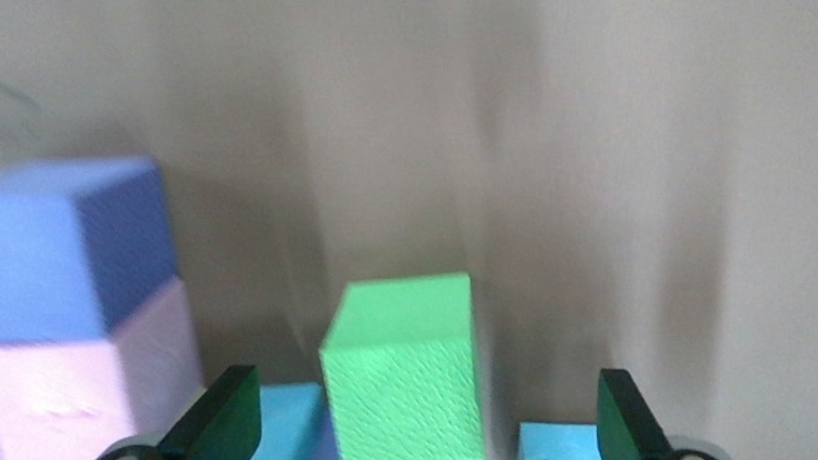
Input: Which way should the wrist camera pan, right or left, to bring the pink block seen at <66, 399> to the middle of the image? Return JSON.
Output: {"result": "left"}
Input: If the blue block seen at <79, 244> were packed so it is in the same image column as the green block seen at <398, 347>, would that mean pushing it left? Return JSON.
Output: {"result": "no"}
Input: To guide a person at the camera from the blue block seen at <79, 244> to the green block seen at <398, 347>, do I say go right or left? Return JSON.
Output: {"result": "right"}
Input: Cutting away the image from the top down, is the pink block seen at <66, 399> gone before the blue block seen at <79, 244>? Return JSON.
Output: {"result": "no"}
